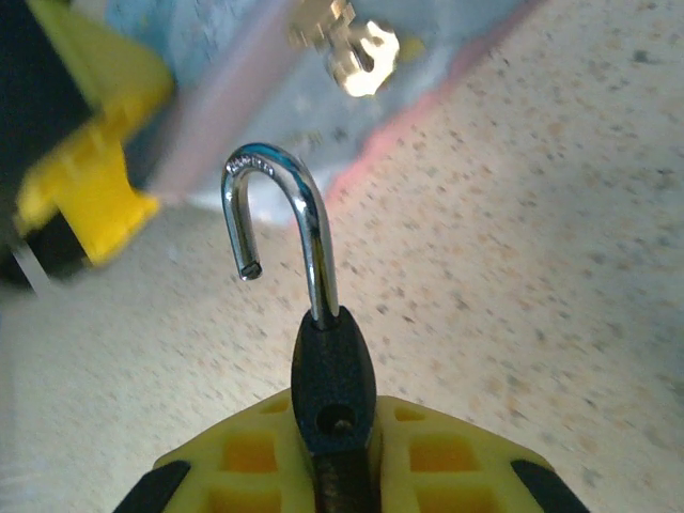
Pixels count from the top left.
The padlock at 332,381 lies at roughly 7.1 cm from the camera.
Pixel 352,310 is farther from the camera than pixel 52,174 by 5.5 cm.
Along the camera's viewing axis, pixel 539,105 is 13.2 cm out.
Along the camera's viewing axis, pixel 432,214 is 15.1 cm out.
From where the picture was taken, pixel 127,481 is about 26.4 cm away.
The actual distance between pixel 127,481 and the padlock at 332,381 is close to 26.4 cm.
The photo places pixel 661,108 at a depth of 11.1 cm.
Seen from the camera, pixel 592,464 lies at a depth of 10.8 cm.
